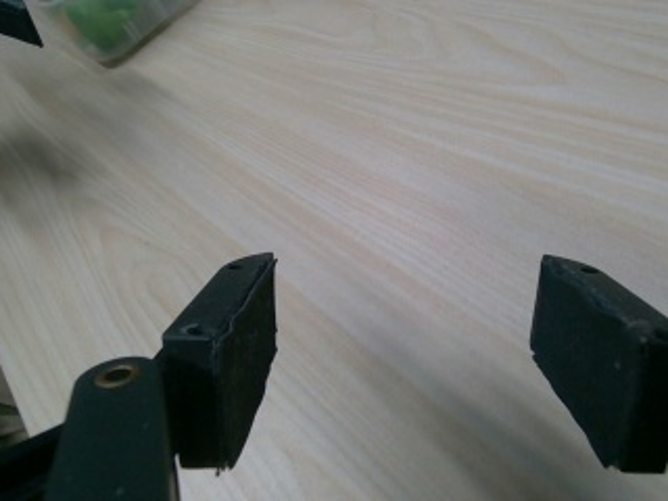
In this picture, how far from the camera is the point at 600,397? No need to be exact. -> Close to 7 cm.
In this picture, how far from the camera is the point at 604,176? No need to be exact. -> Close to 15 cm.
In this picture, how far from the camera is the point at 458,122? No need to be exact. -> Close to 18 cm.
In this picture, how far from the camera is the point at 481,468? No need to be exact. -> Close to 12 cm.
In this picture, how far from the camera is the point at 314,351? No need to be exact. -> Close to 15 cm.
